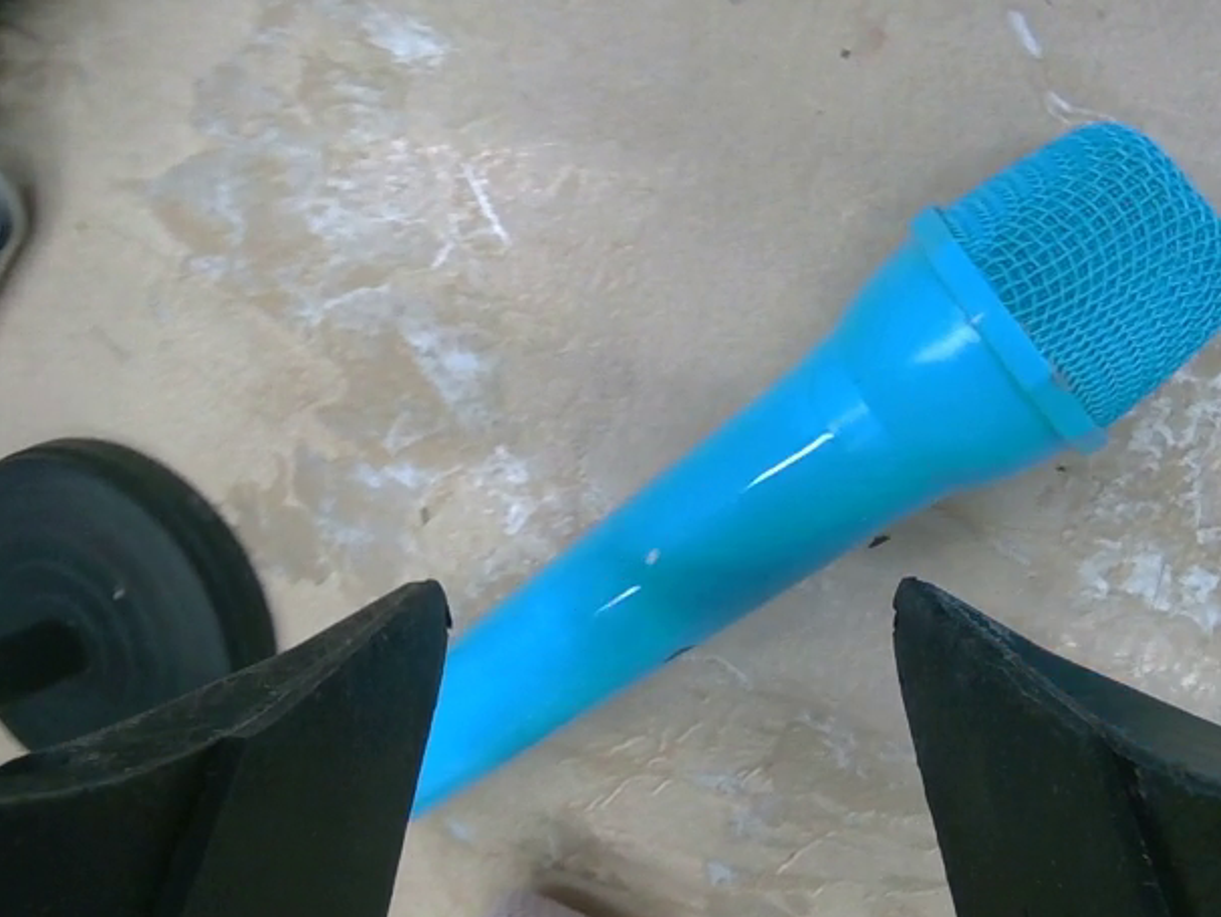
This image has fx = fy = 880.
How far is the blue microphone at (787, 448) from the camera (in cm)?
16.5
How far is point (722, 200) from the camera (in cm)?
18.2
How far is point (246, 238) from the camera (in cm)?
21.5
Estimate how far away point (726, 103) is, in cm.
17.6
